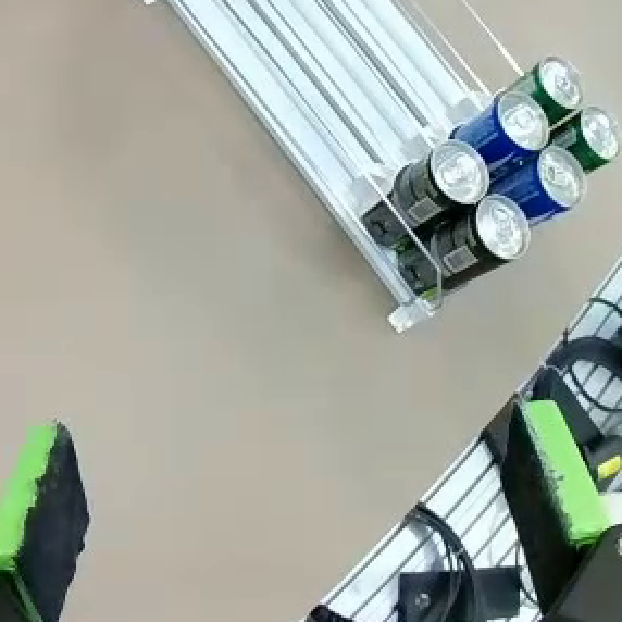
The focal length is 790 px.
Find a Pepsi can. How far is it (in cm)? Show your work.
Location: (507, 133)
Endpoints: (486, 109), (526, 158)
Apparent size = √((526 − 486)² + (158 − 109)²) = 63 px
Physical size ≈ 5.0 cm
Depth = focal length × physical size ÷ apparent size = 790 × 5.0 ÷ 63 = 62.7 cm
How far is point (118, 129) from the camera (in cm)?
63.1
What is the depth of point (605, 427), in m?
0.877
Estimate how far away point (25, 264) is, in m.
0.568
